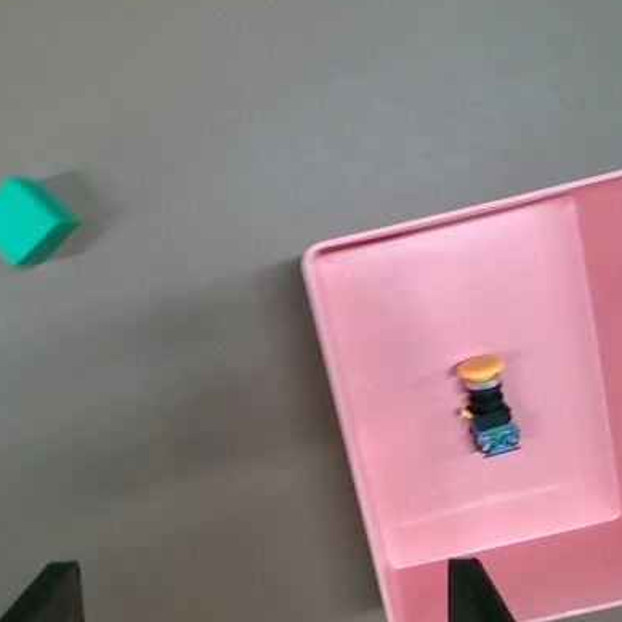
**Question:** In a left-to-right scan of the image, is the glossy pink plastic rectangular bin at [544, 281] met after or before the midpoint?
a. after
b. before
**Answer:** a

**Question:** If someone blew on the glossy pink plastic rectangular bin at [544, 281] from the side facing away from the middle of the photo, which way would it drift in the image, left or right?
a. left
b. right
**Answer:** a

